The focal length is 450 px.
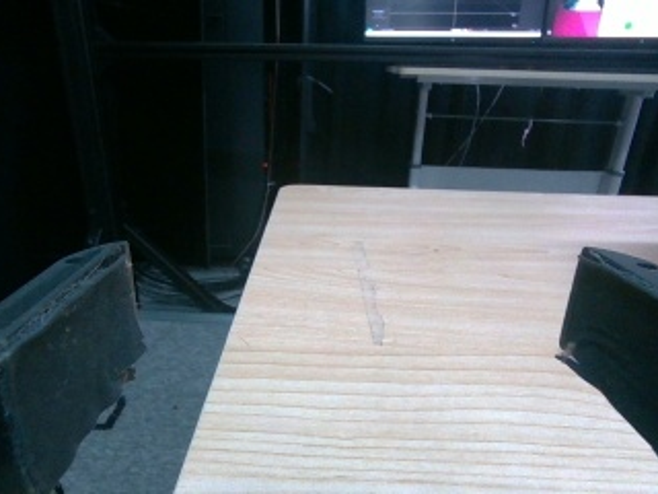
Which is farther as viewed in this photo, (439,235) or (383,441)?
(439,235)

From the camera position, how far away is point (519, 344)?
29.2cm

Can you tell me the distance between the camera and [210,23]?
1.221 metres

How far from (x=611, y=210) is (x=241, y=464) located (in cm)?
53.4

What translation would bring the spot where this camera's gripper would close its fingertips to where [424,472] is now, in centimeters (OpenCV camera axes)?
(3.7, 9.3, 8.5)

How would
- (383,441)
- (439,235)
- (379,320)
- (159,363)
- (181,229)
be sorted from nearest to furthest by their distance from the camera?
(383,441), (379,320), (439,235), (159,363), (181,229)

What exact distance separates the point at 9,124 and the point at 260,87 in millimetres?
663

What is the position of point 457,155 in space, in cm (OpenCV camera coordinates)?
(43.4, -31.1, 153.1)

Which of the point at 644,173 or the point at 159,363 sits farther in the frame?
the point at 644,173

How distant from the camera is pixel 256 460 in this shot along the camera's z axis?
0.628 ft

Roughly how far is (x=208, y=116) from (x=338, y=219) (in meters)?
1.000

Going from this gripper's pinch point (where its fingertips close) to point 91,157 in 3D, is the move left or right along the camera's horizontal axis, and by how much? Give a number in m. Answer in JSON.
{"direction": "left", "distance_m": 0.466}

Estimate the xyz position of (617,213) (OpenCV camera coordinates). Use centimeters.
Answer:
(34.1, -4.0, 54.0)

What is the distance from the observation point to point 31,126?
983mm

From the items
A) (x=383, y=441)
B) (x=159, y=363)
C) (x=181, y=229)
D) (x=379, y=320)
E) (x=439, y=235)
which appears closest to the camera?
(x=383, y=441)

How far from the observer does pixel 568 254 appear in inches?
16.79

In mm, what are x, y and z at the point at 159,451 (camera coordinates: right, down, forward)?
(-321, 387, 822)

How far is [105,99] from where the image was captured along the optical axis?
83.5 centimetres

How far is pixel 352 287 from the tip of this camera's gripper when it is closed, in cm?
22.8

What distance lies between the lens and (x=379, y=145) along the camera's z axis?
57.75 inches

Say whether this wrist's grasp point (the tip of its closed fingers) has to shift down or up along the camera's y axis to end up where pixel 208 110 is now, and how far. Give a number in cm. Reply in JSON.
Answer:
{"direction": "up", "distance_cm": 41.6}

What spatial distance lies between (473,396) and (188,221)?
4.358 feet

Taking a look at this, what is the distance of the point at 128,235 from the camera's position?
3.119ft

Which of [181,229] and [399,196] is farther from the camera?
[181,229]

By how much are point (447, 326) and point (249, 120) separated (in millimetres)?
1182

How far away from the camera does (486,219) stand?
49.6cm

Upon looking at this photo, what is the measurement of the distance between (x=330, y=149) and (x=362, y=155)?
0.113 meters
